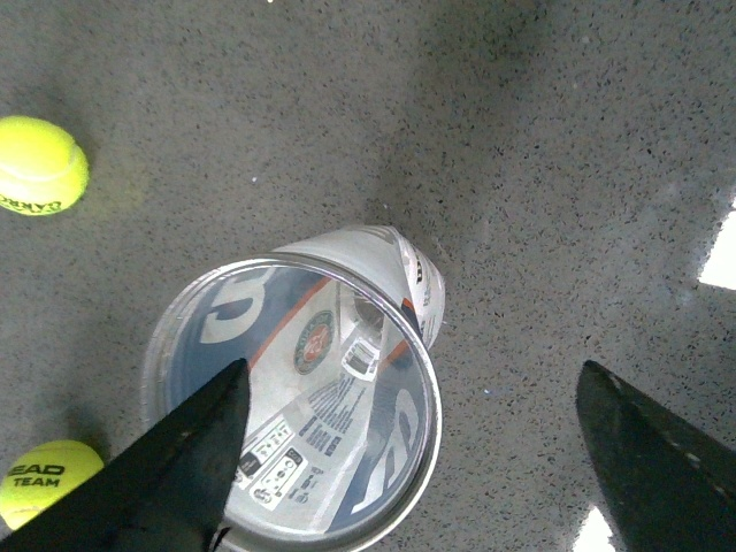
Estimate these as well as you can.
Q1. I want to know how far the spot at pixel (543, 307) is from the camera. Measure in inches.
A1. 11.6 in

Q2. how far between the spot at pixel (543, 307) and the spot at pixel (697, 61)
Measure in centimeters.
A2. 16.9 cm

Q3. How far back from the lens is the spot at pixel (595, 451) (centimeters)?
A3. 9.4 cm

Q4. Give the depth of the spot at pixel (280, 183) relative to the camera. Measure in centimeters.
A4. 32.5 cm

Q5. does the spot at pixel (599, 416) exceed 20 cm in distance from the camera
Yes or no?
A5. no

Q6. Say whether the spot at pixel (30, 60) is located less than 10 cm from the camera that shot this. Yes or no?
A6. no

